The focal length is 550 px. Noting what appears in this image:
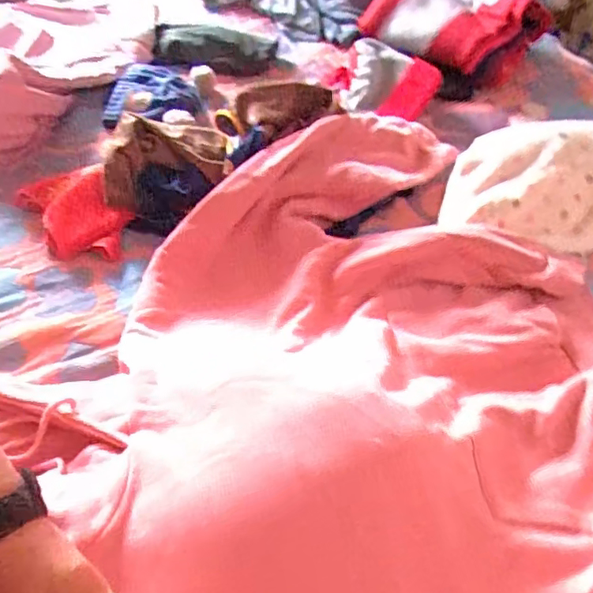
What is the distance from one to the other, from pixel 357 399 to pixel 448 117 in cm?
67.3

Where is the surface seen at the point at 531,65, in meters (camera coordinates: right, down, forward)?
(0.414, -0.405, 0.986)

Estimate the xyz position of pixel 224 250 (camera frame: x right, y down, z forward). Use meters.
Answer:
(-0.094, -0.059, 0.715)

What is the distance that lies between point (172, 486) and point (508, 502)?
32.3cm

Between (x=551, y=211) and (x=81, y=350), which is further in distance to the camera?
(x=551, y=211)

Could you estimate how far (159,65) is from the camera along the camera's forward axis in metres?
1.00

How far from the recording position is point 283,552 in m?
0.40

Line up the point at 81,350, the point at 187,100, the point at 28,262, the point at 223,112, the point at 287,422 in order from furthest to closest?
the point at 187,100
the point at 223,112
the point at 28,262
the point at 81,350
the point at 287,422

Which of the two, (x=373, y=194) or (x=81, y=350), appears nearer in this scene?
(x=81, y=350)

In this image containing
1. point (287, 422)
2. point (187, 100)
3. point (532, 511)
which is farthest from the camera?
point (187, 100)

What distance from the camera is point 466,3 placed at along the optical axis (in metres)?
1.04

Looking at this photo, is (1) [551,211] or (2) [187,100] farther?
(2) [187,100]

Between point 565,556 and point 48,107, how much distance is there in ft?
2.93

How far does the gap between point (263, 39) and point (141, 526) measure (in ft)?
3.19

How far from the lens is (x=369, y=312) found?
2.229 ft

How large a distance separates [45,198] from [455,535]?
678 mm

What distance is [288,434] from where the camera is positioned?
17.89 inches

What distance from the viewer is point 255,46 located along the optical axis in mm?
1085

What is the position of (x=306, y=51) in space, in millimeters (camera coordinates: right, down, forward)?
(20, -491, 1123)

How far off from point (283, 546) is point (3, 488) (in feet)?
0.65

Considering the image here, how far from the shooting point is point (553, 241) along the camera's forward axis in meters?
0.74

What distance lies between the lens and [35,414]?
49.0 cm

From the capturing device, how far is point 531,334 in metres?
0.65
